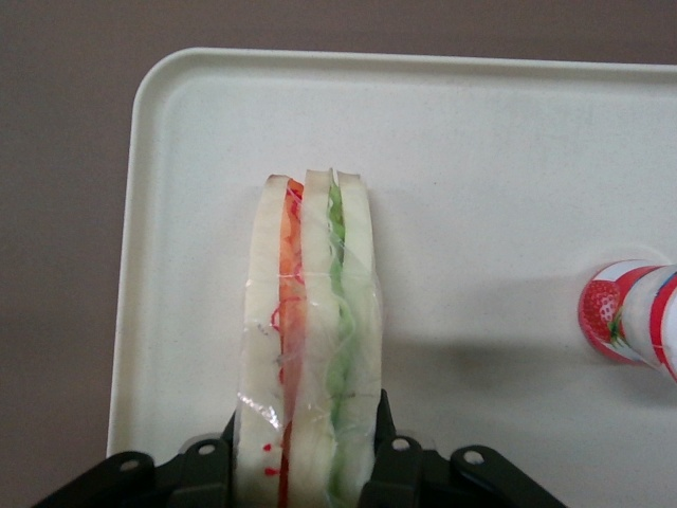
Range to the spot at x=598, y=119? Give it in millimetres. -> The depth is 204 millimetres.
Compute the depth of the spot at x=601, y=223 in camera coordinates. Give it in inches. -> It's roughly 8.0 inches from the lens.
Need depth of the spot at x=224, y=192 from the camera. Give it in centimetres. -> Depth: 21.6 centimetres.
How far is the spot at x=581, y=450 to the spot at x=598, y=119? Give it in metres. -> Around 0.165 metres, point to point.
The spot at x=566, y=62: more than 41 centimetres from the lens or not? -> Nope.
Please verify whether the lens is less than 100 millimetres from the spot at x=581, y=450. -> Nope.
